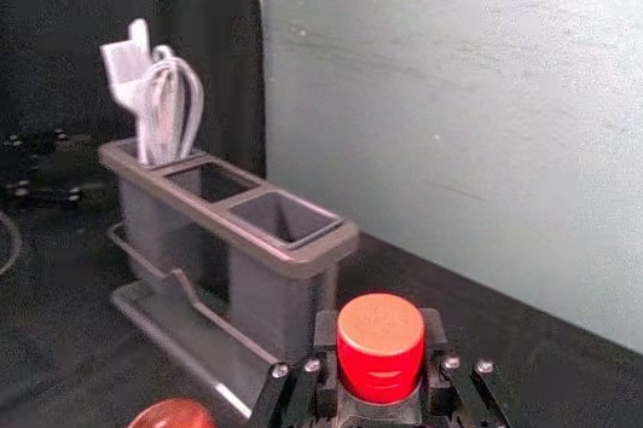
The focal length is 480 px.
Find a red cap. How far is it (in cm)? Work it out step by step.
Position in the image: (381, 346)
Opposite edges: (381, 293), (381, 404)
Size in pixels = 404 - 293 = 111 px
True size ≈ 3.0 cm
Depth = focal length * true size / size in pixels = 480 * 3.0 / 111 = 13.0 cm
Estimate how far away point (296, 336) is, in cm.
30.7
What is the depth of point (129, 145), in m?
0.408
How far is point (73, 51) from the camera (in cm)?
87.6
